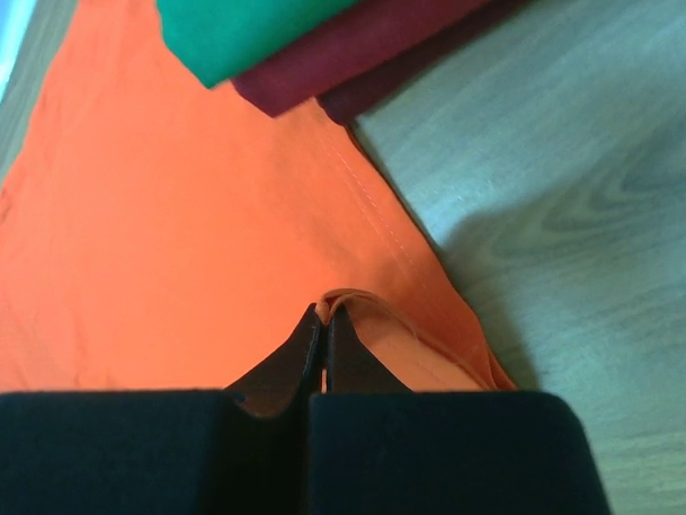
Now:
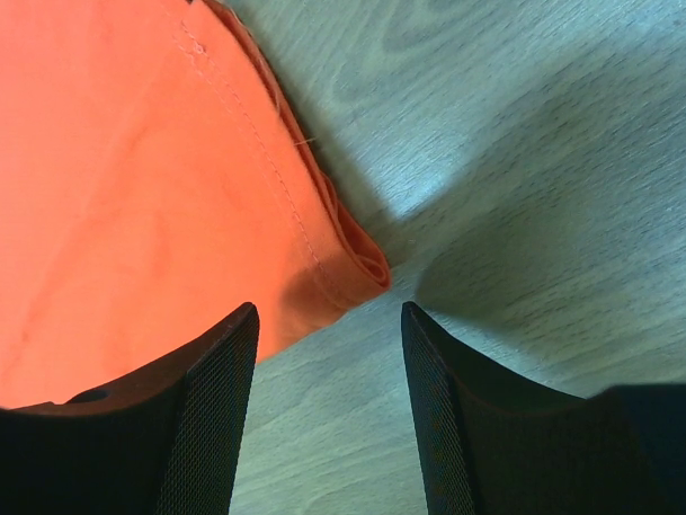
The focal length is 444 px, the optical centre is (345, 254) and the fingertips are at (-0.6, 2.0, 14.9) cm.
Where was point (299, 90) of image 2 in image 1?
[453, 245]
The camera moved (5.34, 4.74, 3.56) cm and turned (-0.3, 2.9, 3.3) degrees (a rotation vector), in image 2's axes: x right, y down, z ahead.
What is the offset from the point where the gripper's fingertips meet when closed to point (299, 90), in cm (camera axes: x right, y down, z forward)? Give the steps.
In image 1: (453, 245)
Lens distortion: small
With the camera's turn undone = (453, 245) rotated by (0.3, -2.9, -3.3) degrees = (429, 237)
Shift in y = 237 - 90 = 147 px
Pixels from centre = 237 - 254 = -17 px
Depth = (focal length * move down - pixels from centre * move ahead) / shift = (444 * 4.74 - (-17) * 3.56) / 147 = (2104.56 - (-60.52)) / 147 = 2165.08 / 147 = 14.7 cm
Right of the camera = (x - centre x) * depth / focal length = (299 - 345) * 14.7 / 444 = -1.5 cm
Down from the camera = (y - centre y) * depth / focal length = (90 - 254) * 14.7 / 444 = -5.4 cm
From the fingertips = (right, down, depth) - fingertips = (-1.5, -5.4, 14.7) - (-0.6, 2.0, 14.9) = (-0.9, -7.4, -0.2) cm
Is that point where the fingertips would close? no
